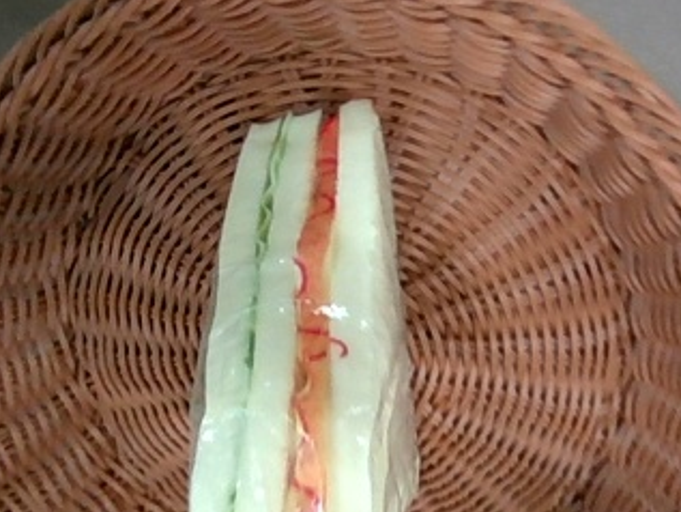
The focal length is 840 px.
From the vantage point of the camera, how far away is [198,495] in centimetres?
22.8

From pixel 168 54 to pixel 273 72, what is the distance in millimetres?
36

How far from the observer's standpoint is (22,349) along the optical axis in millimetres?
332

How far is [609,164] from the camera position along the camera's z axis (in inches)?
10.40

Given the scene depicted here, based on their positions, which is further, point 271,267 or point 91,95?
point 91,95

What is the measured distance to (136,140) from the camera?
31.8 centimetres

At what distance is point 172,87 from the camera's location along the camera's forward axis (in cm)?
30.4

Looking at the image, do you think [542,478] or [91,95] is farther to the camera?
[542,478]

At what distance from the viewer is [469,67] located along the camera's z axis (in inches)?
10.77

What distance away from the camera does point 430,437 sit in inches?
12.74

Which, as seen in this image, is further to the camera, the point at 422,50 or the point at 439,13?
the point at 422,50

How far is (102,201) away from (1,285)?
0.047 metres

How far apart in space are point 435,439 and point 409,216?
3.52 inches

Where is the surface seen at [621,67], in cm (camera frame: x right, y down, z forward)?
(8.2, -5.5, 23.6)

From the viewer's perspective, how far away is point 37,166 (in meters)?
0.300

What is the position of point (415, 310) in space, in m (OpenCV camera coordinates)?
(0.028, 0.020, 0.308)

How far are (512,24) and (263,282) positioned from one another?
0.343 ft

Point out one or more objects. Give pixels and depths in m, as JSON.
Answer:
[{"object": "sandwich", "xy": [301, 345], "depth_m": 0.238}, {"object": "basket", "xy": [598, 280], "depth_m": 0.297}]
